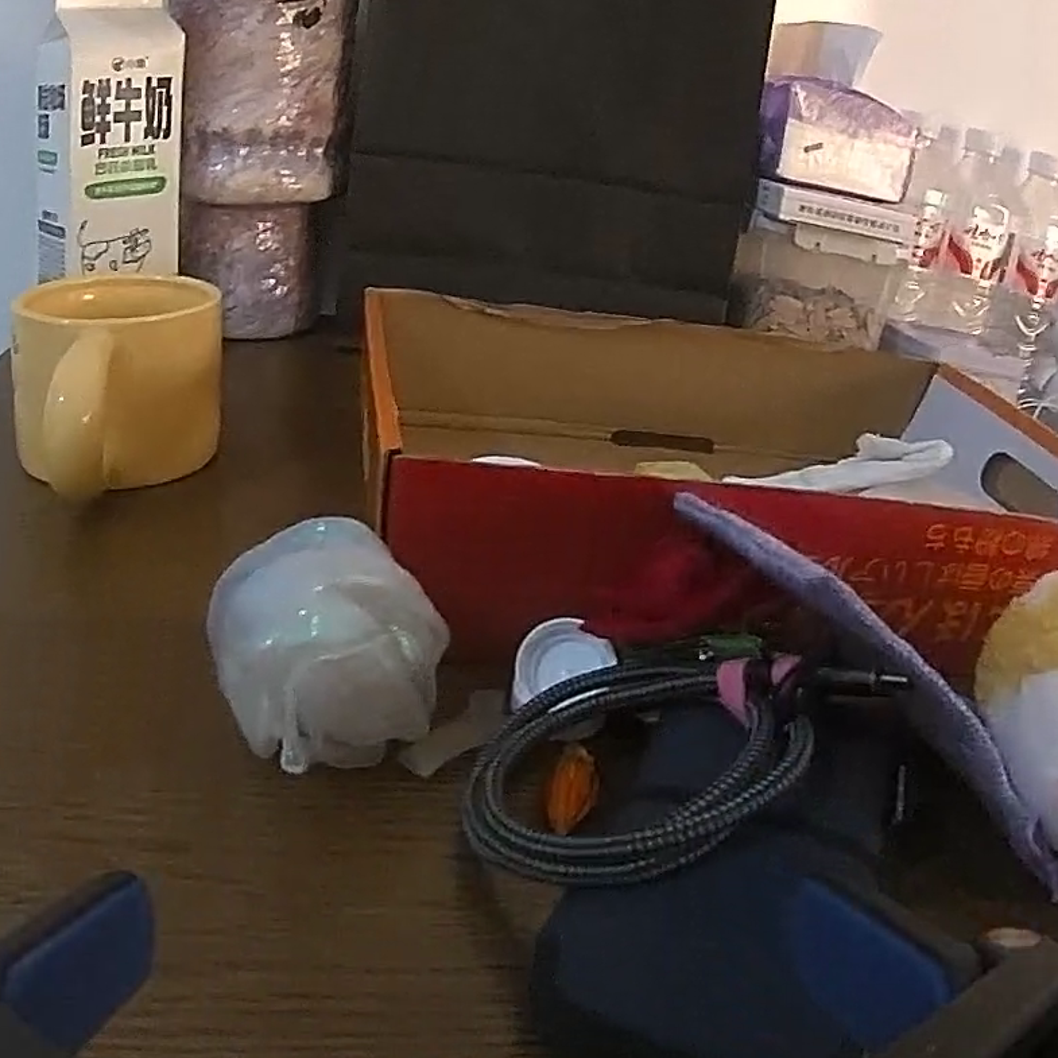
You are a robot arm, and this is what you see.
Q1. Which is at less depth: the purple cloth at (937, 709) or the cardboard box at (592, 399)?
A1. the purple cloth

Q2. Confirm or deny: the plastic wrap at (330, 648) is wider than 8.2 cm. Answer yes or no.
A2. no

